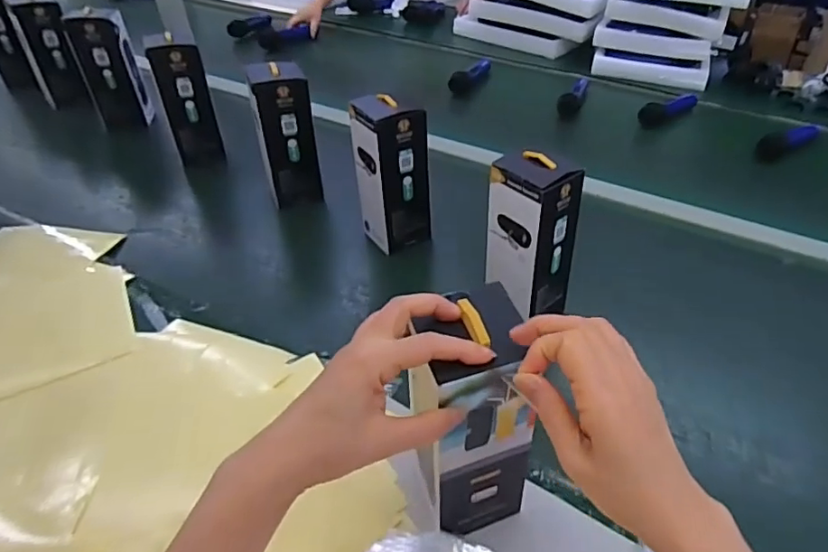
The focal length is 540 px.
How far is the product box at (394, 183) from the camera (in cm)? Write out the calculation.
Edge pixels: (383, 93), (402, 249)
Actual size parallel to the image plane: about 21.3 cm
Size in the image = sqrt((402 - 383)^2 + (249 - 93)^2) = 157 px
Distance = focal length * actual size / size in the image = 540 * 21.3 / 157 = 73.3 cm
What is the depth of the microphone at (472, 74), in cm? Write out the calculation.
Edge pixels: (447, 86), (491, 64)
Actual size parallel to the image plane: about 12.0 cm
Size in the image = sqrt((491 - 447)^2 + (86 - 64)^2) = 49 px
Distance = focal length * actual size / size in the image = 540 * 12.0 / 49 = 132.2 cm
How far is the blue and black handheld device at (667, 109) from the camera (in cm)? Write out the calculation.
Edge pixels: (637, 116), (697, 102)
Actual size parallel to the image plane: about 14.0 cm
Size in the image = sqrt((697 - 637)^2 + (116 - 102)^2) = 62 px
Distance = focal length * actual size / size in the image = 540 * 14.0 / 62 = 121.9 cm
